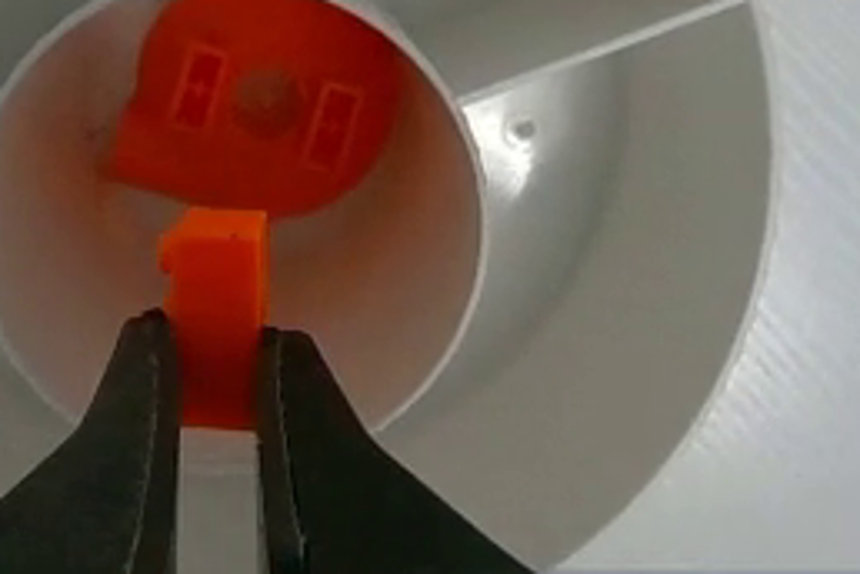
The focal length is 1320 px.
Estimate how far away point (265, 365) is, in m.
0.126
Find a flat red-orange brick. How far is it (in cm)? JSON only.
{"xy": [251, 111], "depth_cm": 23.9}
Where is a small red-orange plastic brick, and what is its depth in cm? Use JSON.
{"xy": [215, 281], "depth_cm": 13.8}
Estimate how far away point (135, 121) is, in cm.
23.9
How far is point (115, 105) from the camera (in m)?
0.241
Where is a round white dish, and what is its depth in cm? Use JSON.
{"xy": [625, 205], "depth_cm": 25.6}
